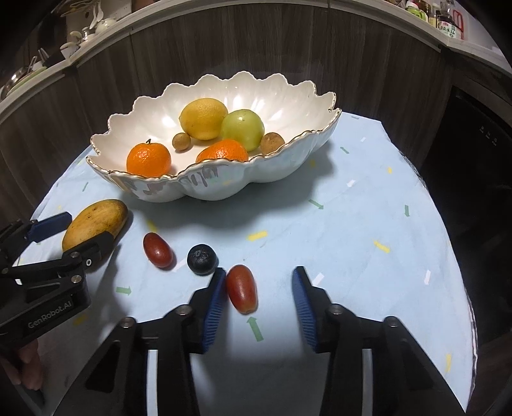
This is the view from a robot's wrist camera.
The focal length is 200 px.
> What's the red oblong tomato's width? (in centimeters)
1.8
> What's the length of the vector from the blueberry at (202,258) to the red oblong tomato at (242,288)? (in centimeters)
3.6
